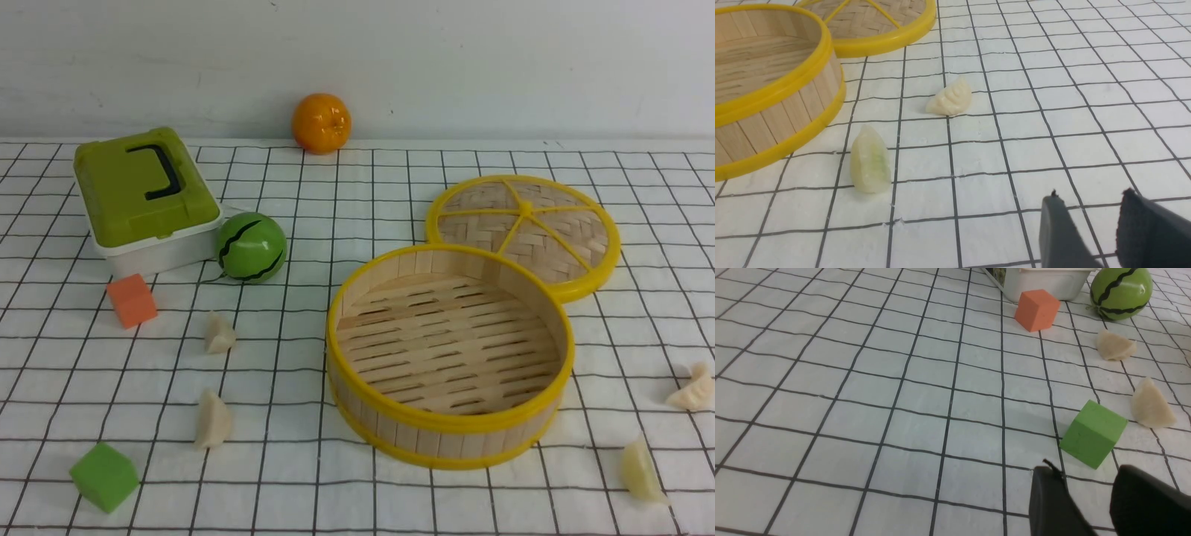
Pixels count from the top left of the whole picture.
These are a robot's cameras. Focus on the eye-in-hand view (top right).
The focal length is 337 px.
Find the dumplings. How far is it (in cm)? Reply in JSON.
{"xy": [870, 161], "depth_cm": 27.6}
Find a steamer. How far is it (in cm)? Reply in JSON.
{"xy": [778, 88], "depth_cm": 28.2}
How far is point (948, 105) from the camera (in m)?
0.34
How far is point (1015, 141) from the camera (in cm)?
31.6
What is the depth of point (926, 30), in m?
0.48
